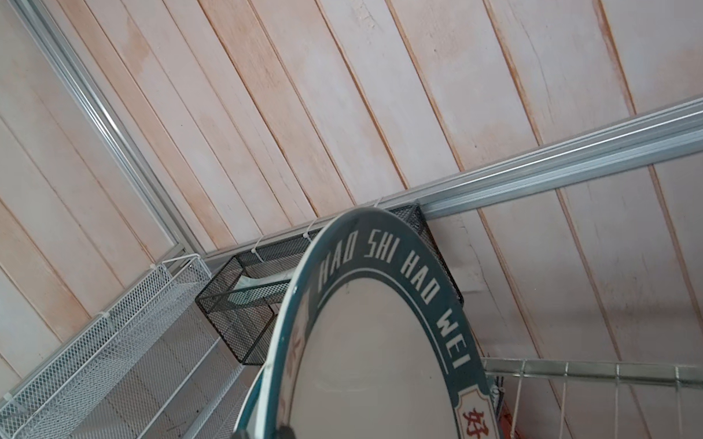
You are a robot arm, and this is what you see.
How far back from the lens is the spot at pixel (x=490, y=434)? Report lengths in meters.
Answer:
approx. 0.214 meters
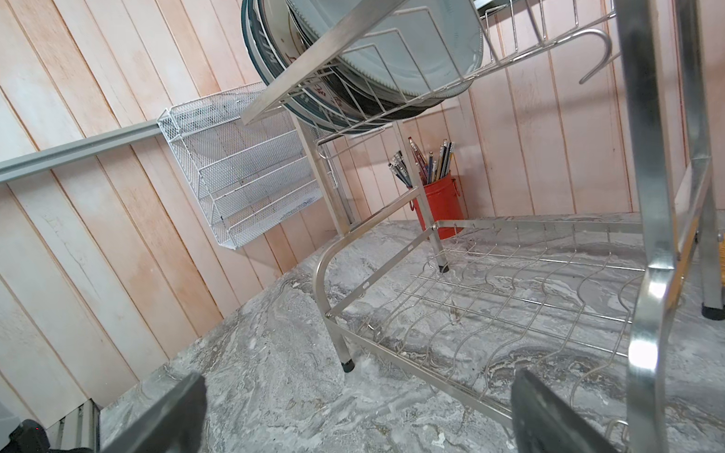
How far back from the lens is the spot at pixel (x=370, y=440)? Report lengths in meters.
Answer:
approx. 0.330 meters
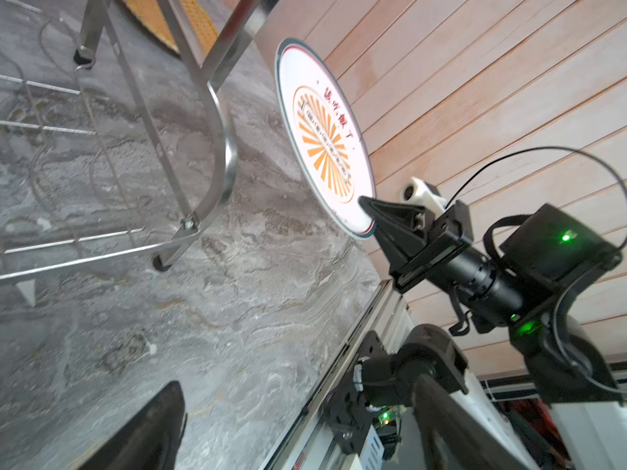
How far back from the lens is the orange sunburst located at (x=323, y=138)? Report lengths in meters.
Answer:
approx. 0.262 meters
